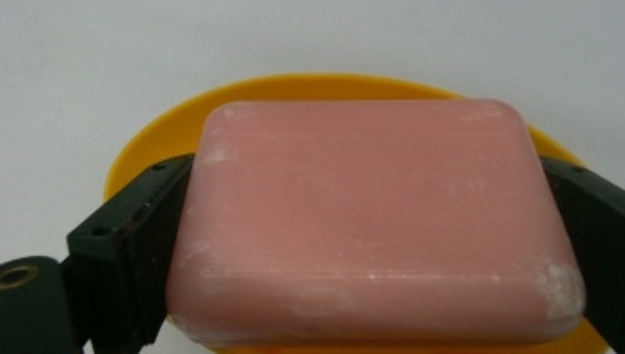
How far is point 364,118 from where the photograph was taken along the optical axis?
86 millimetres

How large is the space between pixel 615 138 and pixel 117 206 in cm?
17.8

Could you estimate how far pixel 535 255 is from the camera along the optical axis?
0.216 feet

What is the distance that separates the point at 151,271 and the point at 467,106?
73 millimetres

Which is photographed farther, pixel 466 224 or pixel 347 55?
pixel 347 55

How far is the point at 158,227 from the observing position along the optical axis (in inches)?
3.01

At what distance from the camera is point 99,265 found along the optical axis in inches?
2.61

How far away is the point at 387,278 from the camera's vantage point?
0.066 m

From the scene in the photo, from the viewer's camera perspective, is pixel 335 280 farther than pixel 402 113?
No

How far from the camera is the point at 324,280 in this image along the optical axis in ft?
0.217

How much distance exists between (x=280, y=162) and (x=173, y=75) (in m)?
0.122

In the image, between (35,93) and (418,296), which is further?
(35,93)

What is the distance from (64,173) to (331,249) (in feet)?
0.482

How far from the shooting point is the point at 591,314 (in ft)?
0.248

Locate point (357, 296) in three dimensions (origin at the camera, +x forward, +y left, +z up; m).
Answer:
(0.065, -0.007, -0.020)

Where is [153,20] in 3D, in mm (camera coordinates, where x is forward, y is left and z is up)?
(191, 77, 76)

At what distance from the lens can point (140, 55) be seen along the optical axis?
18.5 cm
